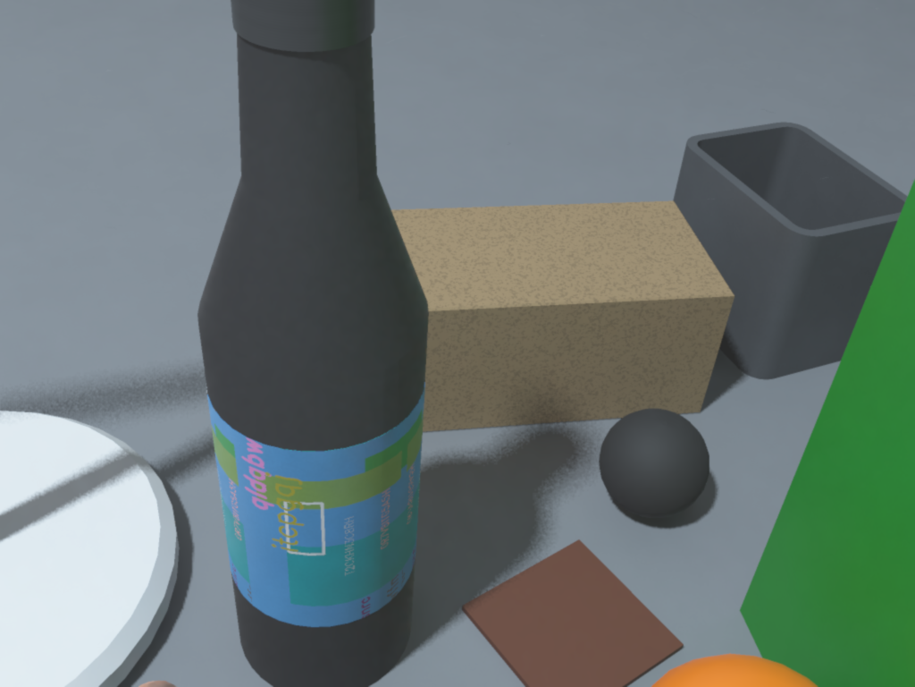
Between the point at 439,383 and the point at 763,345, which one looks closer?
the point at 439,383

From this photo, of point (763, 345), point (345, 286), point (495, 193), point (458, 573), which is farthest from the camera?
point (495, 193)

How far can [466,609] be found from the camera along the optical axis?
13.64 inches

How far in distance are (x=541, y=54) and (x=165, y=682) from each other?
1.987 feet

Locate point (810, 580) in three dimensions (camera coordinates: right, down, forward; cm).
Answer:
(11.1, 7.4, 30.6)

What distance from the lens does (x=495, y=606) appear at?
0.35 meters

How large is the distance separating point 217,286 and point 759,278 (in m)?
0.28

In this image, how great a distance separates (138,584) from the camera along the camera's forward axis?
32.8cm

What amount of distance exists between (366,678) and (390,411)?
117 millimetres

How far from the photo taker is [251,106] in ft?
0.68

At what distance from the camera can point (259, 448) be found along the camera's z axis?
0.25 metres

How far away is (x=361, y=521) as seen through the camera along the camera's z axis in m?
0.27

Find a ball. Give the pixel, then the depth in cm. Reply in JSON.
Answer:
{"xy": [654, 462], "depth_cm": 36.2}

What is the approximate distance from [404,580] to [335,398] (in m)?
0.09

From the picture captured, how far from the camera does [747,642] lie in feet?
1.14

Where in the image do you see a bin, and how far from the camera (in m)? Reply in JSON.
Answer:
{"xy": [781, 259], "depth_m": 0.423}

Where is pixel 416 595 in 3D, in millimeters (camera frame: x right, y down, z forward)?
(-15, 91, 353)

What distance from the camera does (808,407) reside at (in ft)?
1.47

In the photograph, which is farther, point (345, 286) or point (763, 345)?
point (763, 345)
